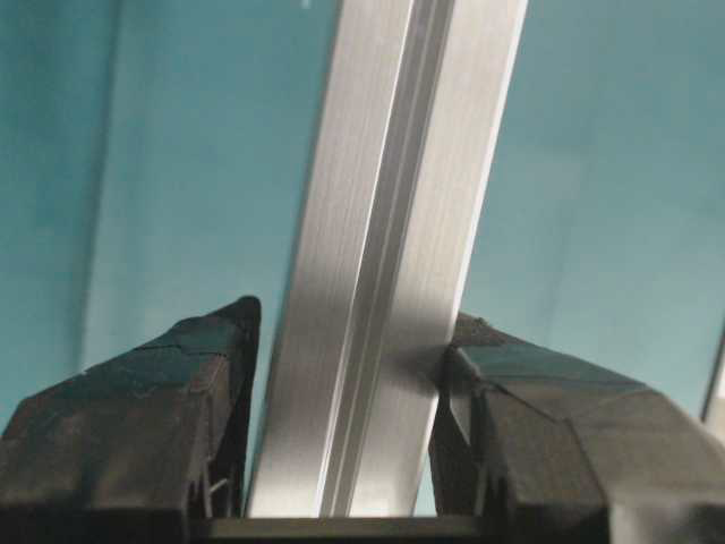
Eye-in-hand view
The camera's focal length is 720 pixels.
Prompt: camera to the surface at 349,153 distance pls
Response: 4.4 in, roughly.

